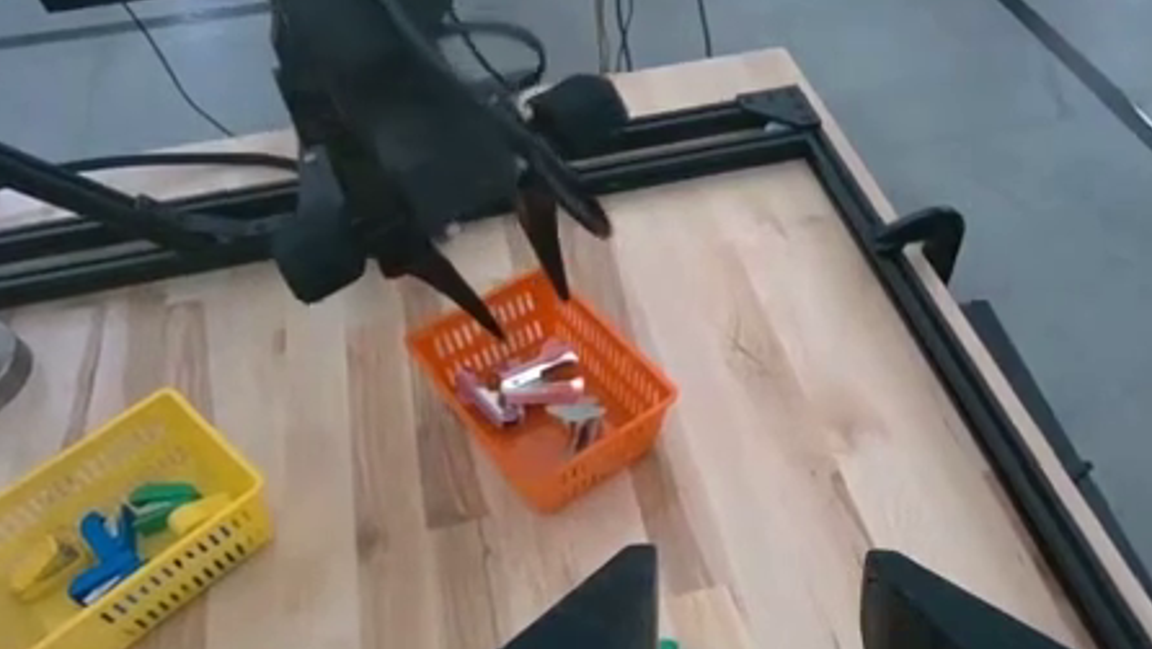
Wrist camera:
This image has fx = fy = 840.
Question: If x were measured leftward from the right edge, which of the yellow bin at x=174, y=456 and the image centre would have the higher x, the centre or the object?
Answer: The object.

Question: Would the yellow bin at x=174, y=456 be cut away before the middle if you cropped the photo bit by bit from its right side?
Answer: No.

